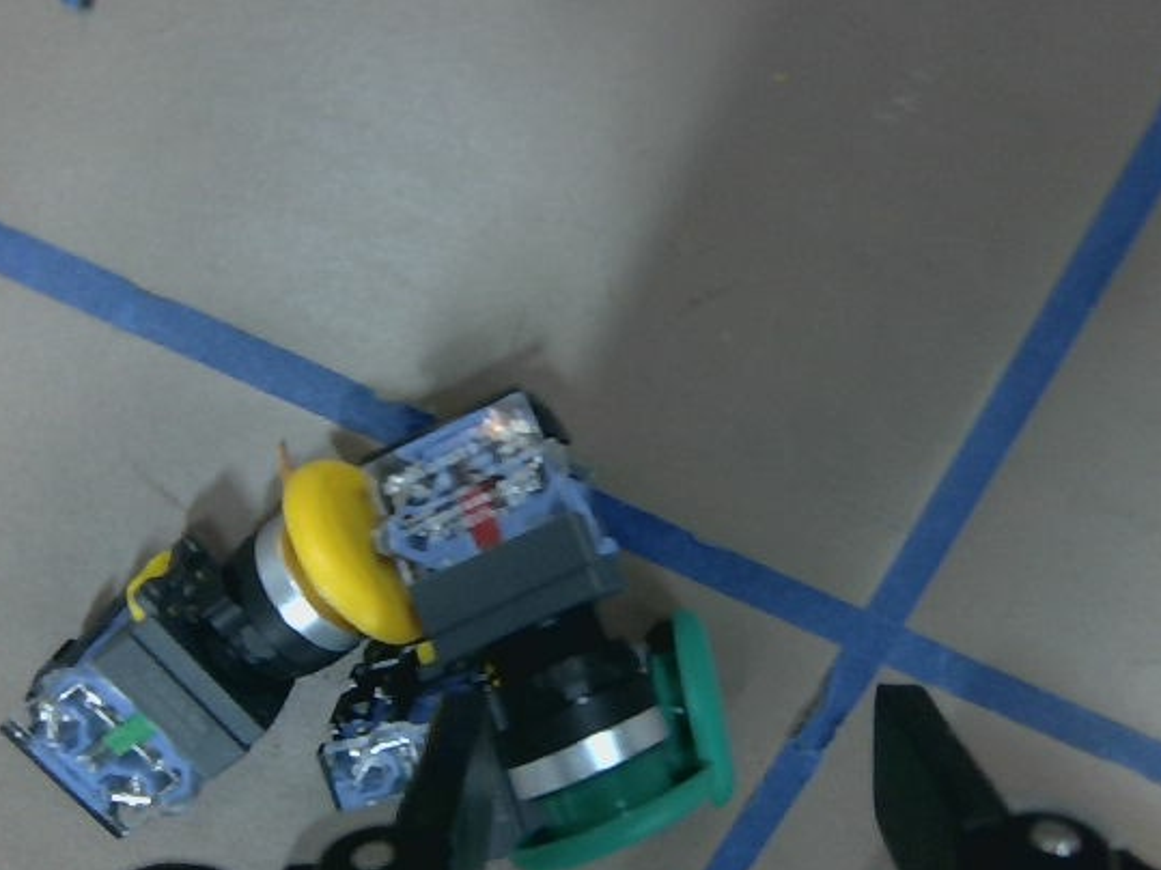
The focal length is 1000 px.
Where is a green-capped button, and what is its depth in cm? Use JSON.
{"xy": [606, 752], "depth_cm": 17.0}
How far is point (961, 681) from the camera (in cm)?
23.3
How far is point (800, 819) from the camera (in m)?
0.241
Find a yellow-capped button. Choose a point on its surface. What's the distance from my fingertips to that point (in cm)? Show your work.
Where the fingertips would meet: at (677, 738), depth: about 16.0 cm
Yellow-capped button: at (339, 550), depth: about 17.6 cm
Forward = object depth - fingertip depth = 17.6 - 16.0 = 1.6 cm
Right of the fingertips: about -5.9 cm
Down from the fingertips: about -2.7 cm
Total distance = sqrt(forward^2 + right^2 + down^2) = sqrt(1.6^2 + (-5.9)^2 + (-2.7)^2) = 6.7 cm
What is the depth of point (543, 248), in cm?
20.1
